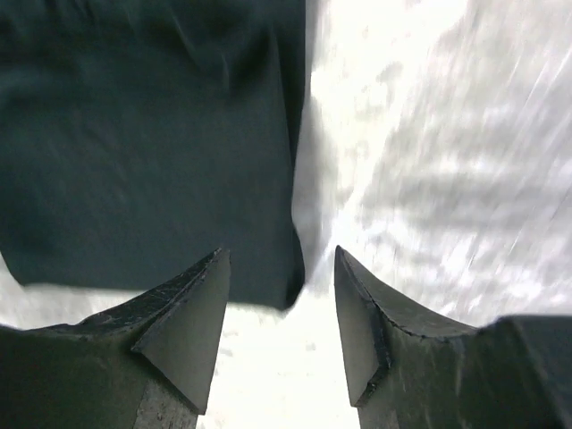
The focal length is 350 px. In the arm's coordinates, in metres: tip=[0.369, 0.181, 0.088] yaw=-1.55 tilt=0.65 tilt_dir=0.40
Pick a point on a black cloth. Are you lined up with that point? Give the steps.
Black cloth: pixel (149, 112)
Where the gripper would land if it went straight down: (318, 210)
Offset right in the image ≈ -0.110 m
Offset up in the image ≈ 0.059 m
Image right, in the arm's axes = (cos(yaw), sin(yaw)) = (cos(-1.55), sin(-1.55)) = (0.021, -1.000)
Image up, in the arm's axes = (-sin(yaw), cos(yaw)) = (1.000, 0.021)
Move = offset right · image right + offset up · image up = -0.110 · (0.021, -1.000) + 0.059 · (1.000, 0.021) = (0.057, 0.111) m
New position = tip + move = (0.369, 0.181) + (0.057, 0.111) = (0.426, 0.292) m
Distance to move = √(0.057² + 0.111²) = 0.125 m
Lined up (within 0.02 m)? 0.125 ≥ 0.02, so no
